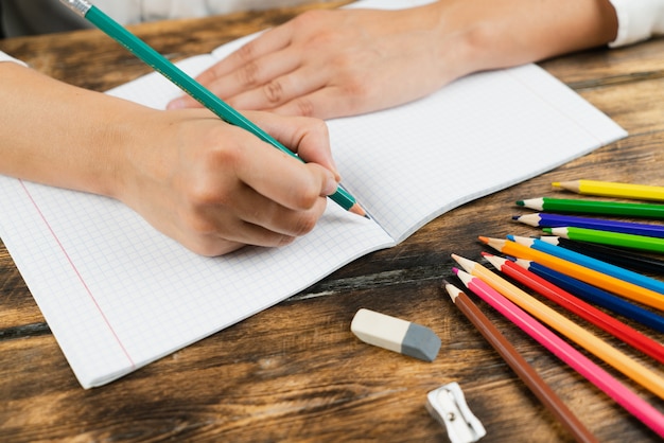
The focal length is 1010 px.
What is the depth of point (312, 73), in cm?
62.8
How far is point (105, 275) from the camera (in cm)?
51.4
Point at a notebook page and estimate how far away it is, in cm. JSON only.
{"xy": [464, 143], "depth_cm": 59.1}
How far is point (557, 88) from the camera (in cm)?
63.8
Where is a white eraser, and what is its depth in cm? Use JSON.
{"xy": [396, 335], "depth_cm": 48.1}
